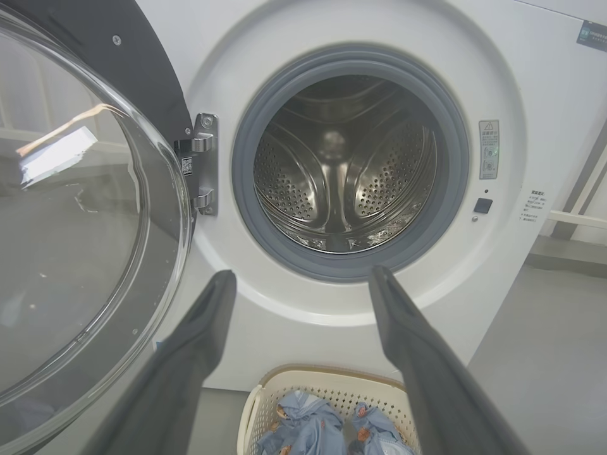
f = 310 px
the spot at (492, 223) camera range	0.452 metres
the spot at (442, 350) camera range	0.069 metres
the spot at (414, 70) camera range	0.359 metres
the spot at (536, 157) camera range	0.392 metres
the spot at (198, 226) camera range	0.457 metres
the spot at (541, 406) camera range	0.694 metres
